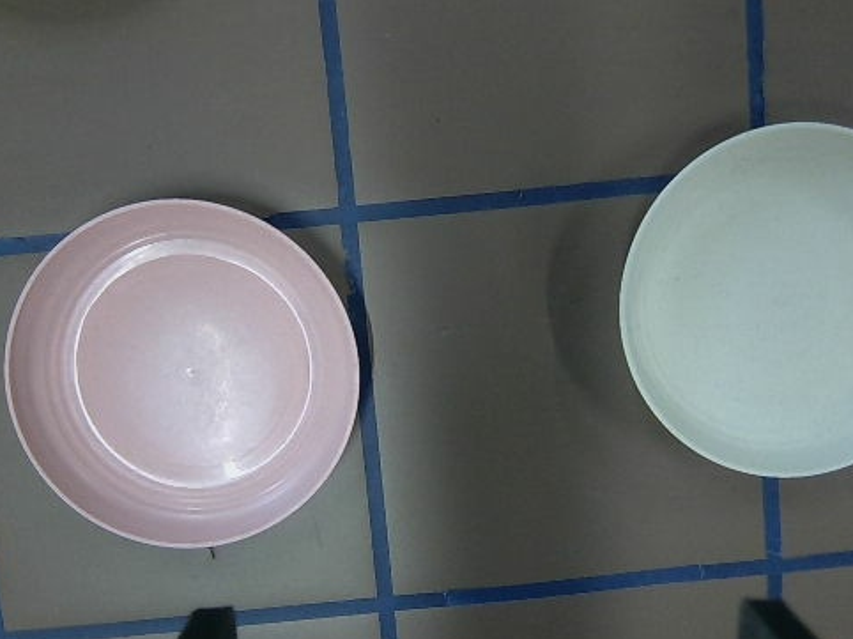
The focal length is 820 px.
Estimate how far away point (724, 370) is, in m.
0.488
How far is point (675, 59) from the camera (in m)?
0.473
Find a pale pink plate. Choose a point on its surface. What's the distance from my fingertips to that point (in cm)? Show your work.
Where the fingertips would meet: pixel (482, 620), depth ≈ 16.0 cm
Pale pink plate: pixel (184, 360), depth ≈ 49.0 cm
Forward = object depth - fingertip depth = 49.0 - 16.0 = 33.0 cm
Right of the fingertips ≈ -15.4 cm
Down from the fingertips ≈ -3.6 cm
Distance = √(forward² + right² + down²) = √(33.0² + (-15.4)² + (-3.6)²) = 36.6 cm
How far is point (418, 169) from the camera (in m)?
0.480
